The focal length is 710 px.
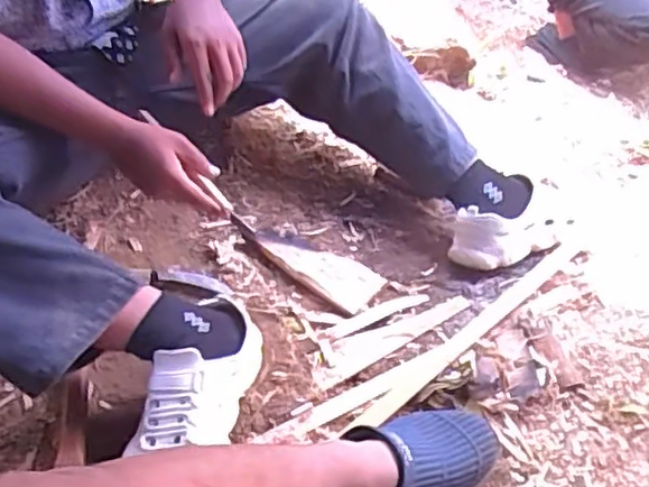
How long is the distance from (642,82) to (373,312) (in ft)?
5.620

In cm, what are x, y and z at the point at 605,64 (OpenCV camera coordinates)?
(90.9, -57.7, 228.1)

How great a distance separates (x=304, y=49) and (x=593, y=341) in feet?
1.954

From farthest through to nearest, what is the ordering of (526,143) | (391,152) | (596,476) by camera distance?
(526,143), (391,152), (596,476)

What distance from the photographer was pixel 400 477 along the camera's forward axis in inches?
26.33

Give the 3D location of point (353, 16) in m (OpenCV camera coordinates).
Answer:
(0.045, -0.352, 1.102)

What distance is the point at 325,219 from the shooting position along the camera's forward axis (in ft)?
3.599

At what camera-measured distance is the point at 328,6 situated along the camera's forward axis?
3.599 feet

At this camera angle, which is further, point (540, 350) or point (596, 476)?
point (540, 350)

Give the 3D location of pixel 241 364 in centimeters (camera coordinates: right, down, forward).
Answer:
(-9.7, 14.1, 83.4)

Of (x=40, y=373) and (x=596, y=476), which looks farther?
(x=596, y=476)

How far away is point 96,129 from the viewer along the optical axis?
0.858 meters

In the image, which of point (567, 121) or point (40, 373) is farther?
point (567, 121)

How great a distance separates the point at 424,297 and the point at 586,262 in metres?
0.280

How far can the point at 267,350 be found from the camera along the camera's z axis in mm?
888

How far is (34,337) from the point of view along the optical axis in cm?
68.4

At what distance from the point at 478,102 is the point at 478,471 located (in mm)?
1170

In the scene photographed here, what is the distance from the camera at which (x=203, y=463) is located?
48.0cm

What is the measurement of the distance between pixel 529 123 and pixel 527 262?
0.783m

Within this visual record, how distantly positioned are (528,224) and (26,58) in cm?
71.2

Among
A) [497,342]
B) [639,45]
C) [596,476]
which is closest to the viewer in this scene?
[596,476]

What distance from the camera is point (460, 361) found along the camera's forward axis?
0.866 meters

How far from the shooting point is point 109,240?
103.5cm
